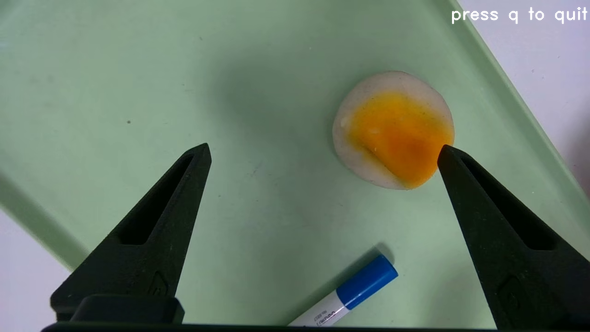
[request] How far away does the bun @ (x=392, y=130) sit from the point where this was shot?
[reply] 14.3 cm.
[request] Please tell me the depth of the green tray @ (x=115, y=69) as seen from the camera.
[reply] 17.0 cm.
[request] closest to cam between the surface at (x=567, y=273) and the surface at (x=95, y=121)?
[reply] The surface at (x=567, y=273).
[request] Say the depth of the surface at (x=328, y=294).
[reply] 19.3 cm.
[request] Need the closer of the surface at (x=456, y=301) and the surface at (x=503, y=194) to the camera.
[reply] The surface at (x=503, y=194).
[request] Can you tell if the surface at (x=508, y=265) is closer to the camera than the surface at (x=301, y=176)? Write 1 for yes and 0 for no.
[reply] 1
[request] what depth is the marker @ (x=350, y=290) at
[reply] 18.6 cm.
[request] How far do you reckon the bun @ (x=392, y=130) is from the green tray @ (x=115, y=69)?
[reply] 15.7 cm.
